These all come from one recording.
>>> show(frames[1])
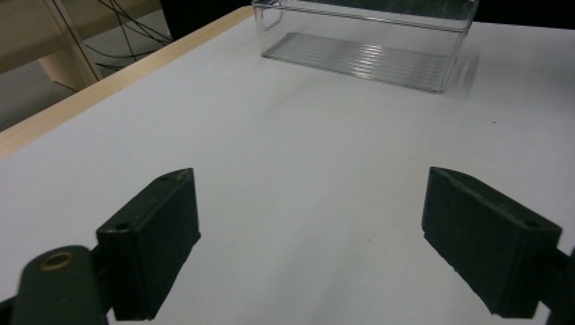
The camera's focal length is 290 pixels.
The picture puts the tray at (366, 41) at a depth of 35 cm.
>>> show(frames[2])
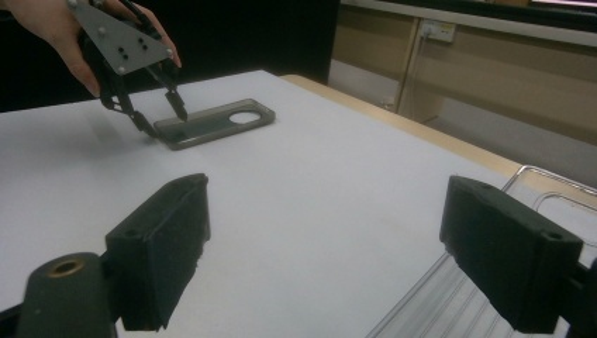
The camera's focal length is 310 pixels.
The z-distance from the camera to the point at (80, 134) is 40 cm.
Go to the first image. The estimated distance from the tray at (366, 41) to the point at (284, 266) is 28 cm.
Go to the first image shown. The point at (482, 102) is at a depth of 32 cm.
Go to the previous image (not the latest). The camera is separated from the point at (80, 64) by 153 cm.
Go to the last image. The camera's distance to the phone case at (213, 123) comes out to 45 cm.
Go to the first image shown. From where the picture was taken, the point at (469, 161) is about 26 cm away.
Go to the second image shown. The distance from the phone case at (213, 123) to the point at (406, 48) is 160 cm.
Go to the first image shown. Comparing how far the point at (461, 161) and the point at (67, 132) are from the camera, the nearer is the point at (461, 161).
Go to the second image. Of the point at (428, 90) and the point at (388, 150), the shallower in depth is the point at (388, 150).
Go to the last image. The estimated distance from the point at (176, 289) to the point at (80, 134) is 42 cm.
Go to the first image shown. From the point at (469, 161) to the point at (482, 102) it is 10 cm.
